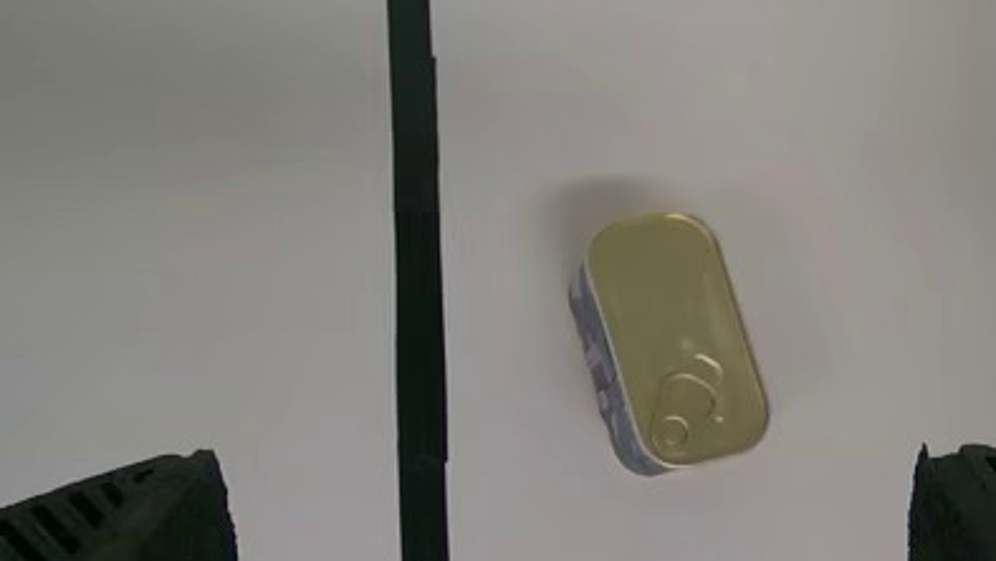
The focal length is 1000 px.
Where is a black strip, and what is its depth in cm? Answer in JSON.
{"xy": [420, 312], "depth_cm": 40.8}
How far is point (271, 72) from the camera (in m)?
0.41
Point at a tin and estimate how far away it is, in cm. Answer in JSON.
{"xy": [650, 294], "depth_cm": 38.6}
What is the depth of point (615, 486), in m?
0.41
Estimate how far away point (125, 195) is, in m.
0.39
